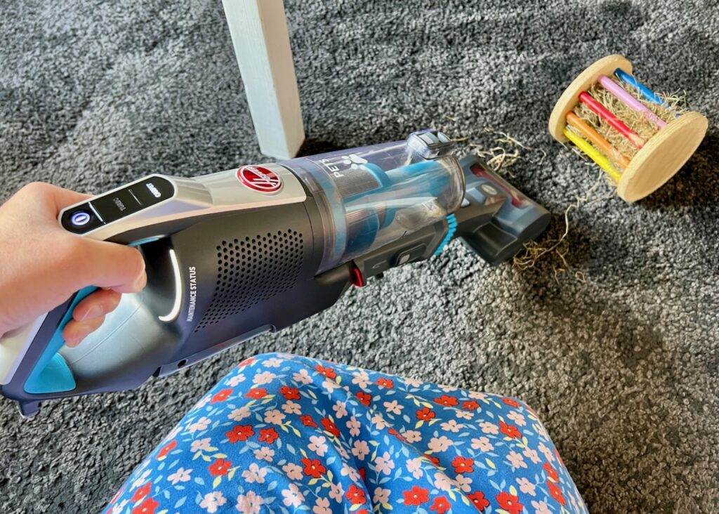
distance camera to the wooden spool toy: 90.1 centimeters
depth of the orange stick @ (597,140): 92.3 centimeters
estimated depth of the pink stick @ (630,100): 90.5 centimeters
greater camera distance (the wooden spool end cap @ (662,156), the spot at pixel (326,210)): The wooden spool end cap @ (662,156)
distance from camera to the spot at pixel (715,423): 85.8 centimeters
